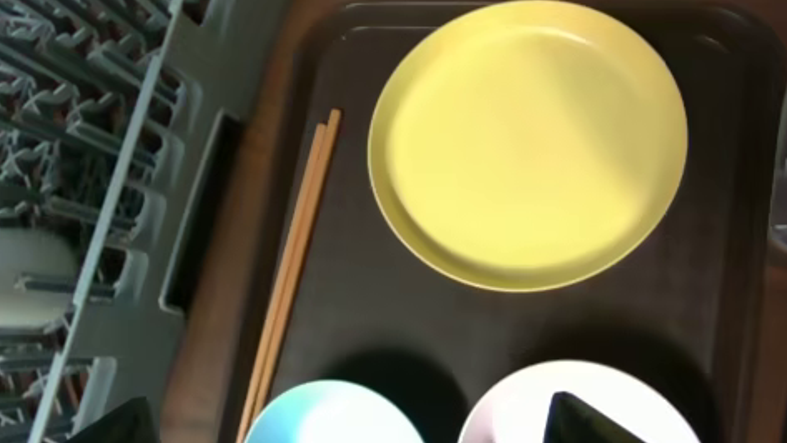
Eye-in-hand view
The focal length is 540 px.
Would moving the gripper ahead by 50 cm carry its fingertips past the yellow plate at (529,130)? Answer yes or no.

yes

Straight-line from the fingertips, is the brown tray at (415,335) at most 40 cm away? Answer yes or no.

yes

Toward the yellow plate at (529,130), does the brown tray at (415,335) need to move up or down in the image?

up

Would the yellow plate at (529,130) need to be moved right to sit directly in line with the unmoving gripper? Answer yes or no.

no

